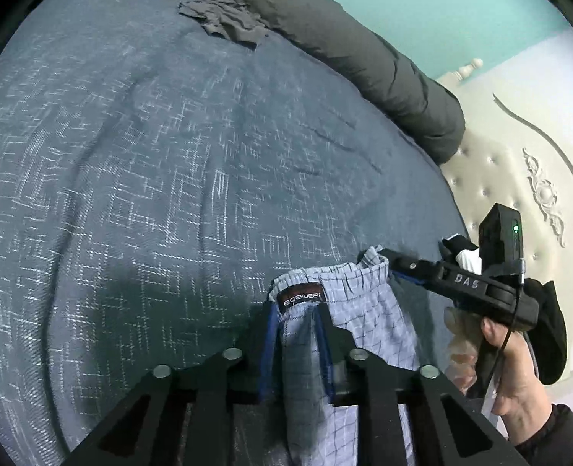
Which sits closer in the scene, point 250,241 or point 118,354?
point 118,354

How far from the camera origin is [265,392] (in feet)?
0.217

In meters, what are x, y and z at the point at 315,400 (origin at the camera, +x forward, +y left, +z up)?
(0.107, -0.015, -0.092)

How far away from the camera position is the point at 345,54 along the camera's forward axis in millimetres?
464

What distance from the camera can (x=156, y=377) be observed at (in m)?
0.061

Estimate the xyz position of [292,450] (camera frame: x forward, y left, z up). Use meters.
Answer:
(0.097, -0.002, -0.129)

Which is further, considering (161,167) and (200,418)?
(161,167)

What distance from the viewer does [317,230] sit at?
7.99 inches

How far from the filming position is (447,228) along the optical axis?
1.789 feet

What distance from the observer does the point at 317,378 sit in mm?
112

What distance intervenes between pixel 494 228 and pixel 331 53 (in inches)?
21.19

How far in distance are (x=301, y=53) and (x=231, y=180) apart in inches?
18.16

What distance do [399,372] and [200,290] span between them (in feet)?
0.339

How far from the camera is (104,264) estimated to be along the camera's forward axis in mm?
91

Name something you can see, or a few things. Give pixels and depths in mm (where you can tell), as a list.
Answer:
- dark label (300, 298): 138 mm
- crumpled grey garment (225, 19)
- dark blue bed cover (159, 175): 130 mm
- rolled dark grey duvet (370, 69): 501 mm
- cream tufted headboard (523, 184)

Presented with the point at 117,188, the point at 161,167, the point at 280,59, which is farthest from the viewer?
the point at 280,59

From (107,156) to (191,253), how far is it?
0.273 feet

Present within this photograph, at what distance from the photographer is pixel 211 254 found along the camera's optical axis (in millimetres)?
133
